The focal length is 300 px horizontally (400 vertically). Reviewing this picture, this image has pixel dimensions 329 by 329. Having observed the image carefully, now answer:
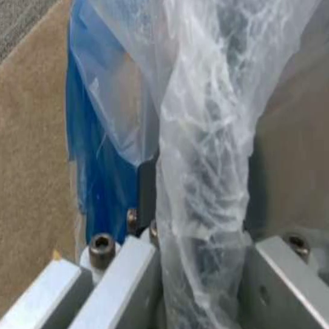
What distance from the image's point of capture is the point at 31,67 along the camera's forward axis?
45.0 cm

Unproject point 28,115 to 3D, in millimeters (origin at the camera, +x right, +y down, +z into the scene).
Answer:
(-202, -55, 423)

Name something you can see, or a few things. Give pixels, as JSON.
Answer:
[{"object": "blue wall", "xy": [101, 167]}]

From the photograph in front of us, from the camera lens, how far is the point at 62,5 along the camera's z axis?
496 millimetres

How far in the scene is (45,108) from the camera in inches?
16.93

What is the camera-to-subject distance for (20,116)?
421 mm

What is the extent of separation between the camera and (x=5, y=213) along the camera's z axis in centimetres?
37.4

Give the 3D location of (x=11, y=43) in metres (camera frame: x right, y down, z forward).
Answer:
(-0.250, -0.148, 0.463)

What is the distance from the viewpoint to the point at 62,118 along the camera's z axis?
42.8 centimetres

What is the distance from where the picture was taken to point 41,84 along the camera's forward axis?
0.442 m

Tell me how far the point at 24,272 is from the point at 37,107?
180mm

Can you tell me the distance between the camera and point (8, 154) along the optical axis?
40.0 centimetres
